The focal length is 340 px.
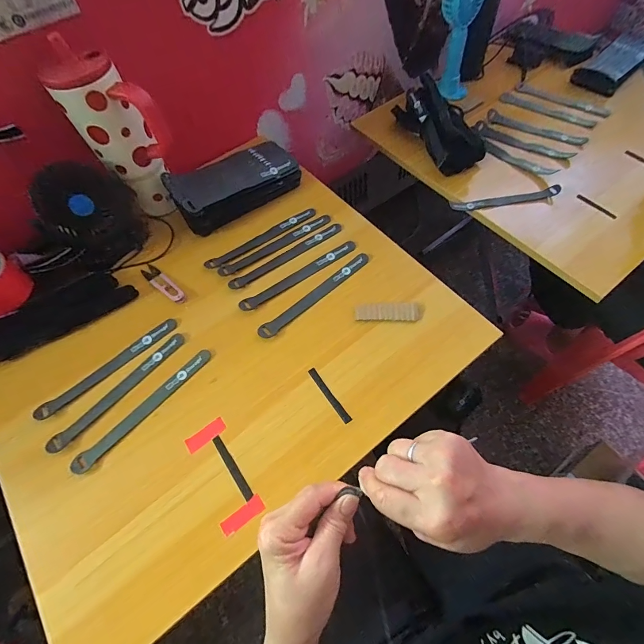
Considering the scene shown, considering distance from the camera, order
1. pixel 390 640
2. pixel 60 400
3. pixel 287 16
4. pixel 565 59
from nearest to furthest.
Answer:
pixel 390 640 → pixel 60 400 → pixel 287 16 → pixel 565 59

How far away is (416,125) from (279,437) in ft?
2.07

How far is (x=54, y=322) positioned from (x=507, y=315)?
1047 millimetres

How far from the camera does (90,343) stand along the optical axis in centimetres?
50.8

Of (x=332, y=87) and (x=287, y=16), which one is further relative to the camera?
(x=332, y=87)

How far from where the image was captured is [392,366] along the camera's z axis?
1.491 feet

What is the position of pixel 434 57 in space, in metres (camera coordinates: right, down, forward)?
(0.262, -0.607, 0.802)

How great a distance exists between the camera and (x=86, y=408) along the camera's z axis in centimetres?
46.3

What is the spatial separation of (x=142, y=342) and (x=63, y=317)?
15.3 centimetres

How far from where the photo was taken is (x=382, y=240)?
539mm

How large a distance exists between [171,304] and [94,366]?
0.13 metres

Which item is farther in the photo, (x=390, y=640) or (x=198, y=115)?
(x=198, y=115)

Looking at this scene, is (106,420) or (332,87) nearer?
(106,420)

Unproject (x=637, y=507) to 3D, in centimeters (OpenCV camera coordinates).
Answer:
(27.5, 16.2, 27.4)

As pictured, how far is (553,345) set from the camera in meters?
0.91

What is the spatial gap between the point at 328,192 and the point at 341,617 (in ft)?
2.08

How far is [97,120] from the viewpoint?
0.48 meters

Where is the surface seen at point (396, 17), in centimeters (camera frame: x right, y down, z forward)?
(15.2, -60.4, 70.3)

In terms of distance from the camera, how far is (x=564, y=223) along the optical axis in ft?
1.98

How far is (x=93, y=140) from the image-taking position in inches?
20.01

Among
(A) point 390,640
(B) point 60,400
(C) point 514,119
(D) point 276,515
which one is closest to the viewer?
(D) point 276,515

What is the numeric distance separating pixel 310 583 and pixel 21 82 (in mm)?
681

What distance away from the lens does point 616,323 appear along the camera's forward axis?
62.1 centimetres
